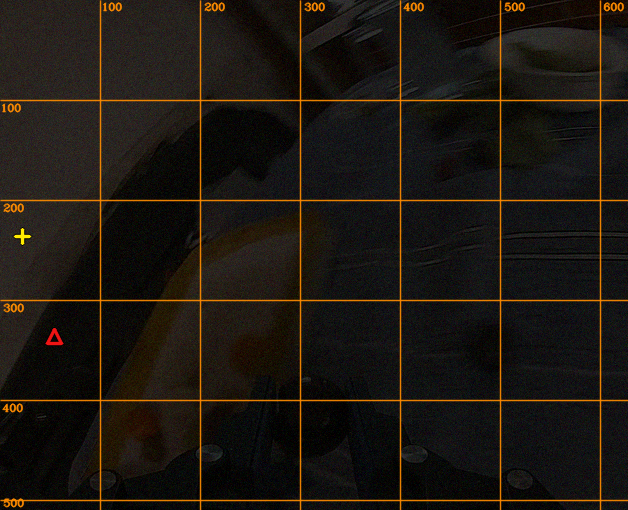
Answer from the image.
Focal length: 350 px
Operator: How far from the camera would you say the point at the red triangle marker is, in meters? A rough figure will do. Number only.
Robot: 0.85
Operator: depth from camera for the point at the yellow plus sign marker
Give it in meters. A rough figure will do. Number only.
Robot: 0.94
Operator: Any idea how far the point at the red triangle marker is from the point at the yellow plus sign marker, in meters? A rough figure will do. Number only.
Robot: 0.41
